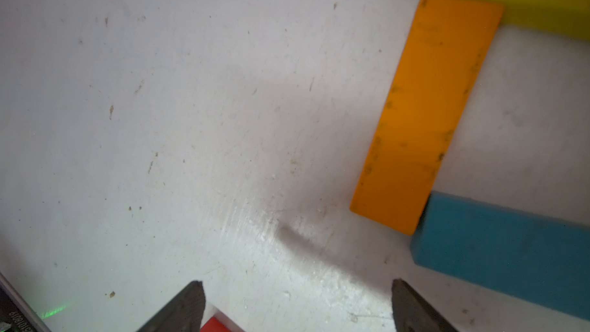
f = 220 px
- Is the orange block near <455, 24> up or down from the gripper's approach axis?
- The gripper should go up.
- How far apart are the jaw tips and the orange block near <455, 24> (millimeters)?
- 119 millimeters.
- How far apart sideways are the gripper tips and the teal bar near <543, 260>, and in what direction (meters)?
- My estimate is 0.089 meters right.
